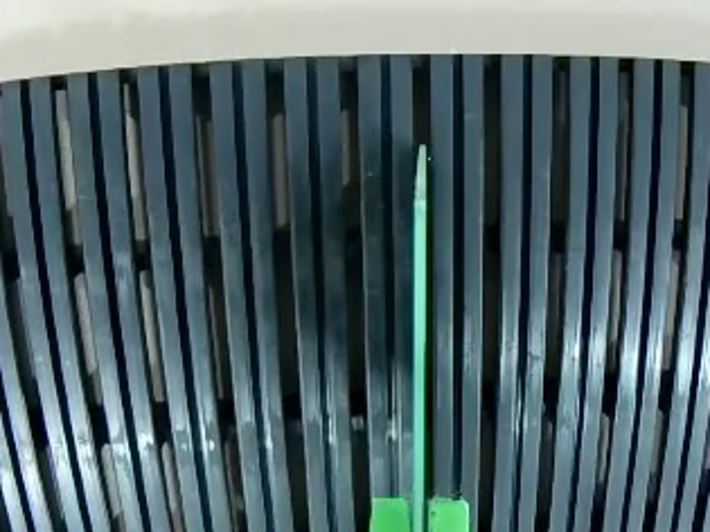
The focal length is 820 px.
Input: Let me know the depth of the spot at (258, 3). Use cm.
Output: 18.8 centimetres
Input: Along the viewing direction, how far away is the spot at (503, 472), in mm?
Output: 197 millimetres
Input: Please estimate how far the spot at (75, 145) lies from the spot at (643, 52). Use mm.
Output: 142 millimetres
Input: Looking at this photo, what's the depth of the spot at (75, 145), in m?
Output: 0.171 metres
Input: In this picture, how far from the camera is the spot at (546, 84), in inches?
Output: 6.9 inches
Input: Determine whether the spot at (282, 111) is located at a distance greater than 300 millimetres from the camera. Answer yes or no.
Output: no
